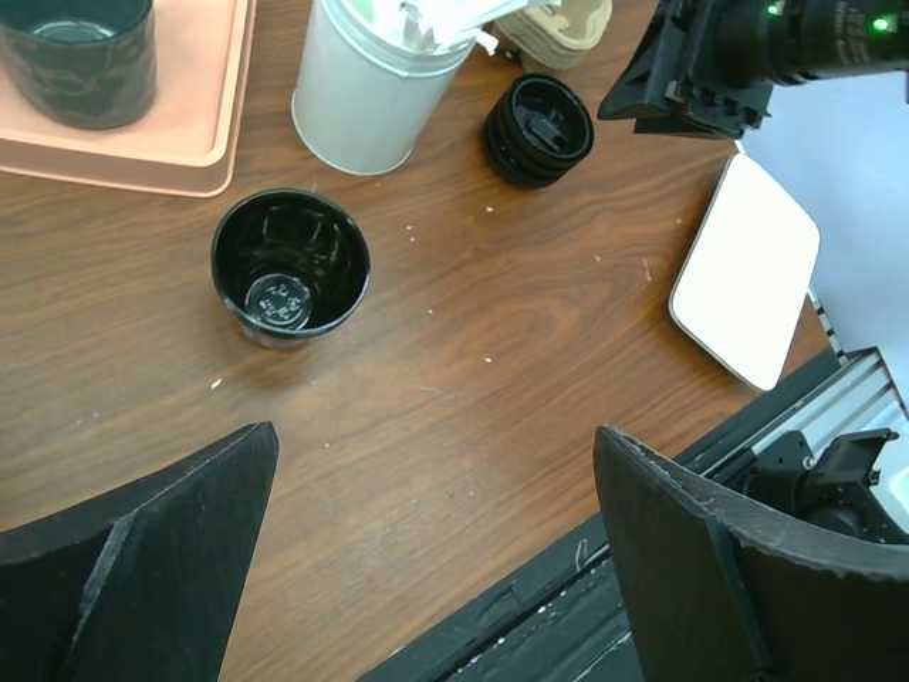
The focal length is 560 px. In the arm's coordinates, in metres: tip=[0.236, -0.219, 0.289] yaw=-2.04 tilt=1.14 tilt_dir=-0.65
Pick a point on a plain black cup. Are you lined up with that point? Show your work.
Plain black cup: pixel (289, 252)
Where the gripper would land if it went straight down: (303, 473)
Error right in the image ~ -0.026 m
Error up in the image ~ 0.144 m
Image right, in the arm's axes = (cos(yaw), sin(yaw)) = (cos(-2.04), sin(-2.04)) = (-0.452, -0.892)
Image up, in the arm's axes = (-sin(yaw), cos(yaw)) = (0.892, -0.452)
Move = error right * image right + error up * image up = -0.026 * (-0.452, -0.892) + 0.144 * (0.892, -0.452) = (0.140, -0.042) m
New position = tip + move = (0.236, -0.219) + (0.140, -0.042) = (0.376, -0.261) m
Length of the move = sqrt(0.140**2 + (-0.042)**2) = 0.146 m
Lined up (within 0.02 m)? 0.146 >= 0.02, so no
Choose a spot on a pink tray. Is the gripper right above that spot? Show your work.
Pink tray: pixel (178, 149)
Where the gripper would land if it went straight down: (303, 473)
Error right in the image ~ -0.107 m
Error up in the image ~ 0.222 m
Image right, in the arm's axes = (cos(yaw), sin(yaw)) = (cos(-2.04), sin(-2.04)) = (-0.452, -0.892)
Image up, in the arm's axes = (-sin(yaw), cos(yaw)) = (0.892, -0.452)
Move = error right * image right + error up * image up = -0.107 * (-0.452, -0.892) + 0.222 * (0.892, -0.452) = (0.246, -0.005) m
New position = tip + move = (0.236, -0.219) + (0.246, -0.005) = (0.482, -0.224) m
Length of the move = sqrt(0.246**2 + (-0.005)**2) = 0.246 m
Lined up (within 0.02 m)? 0.246 >= 0.02, so no
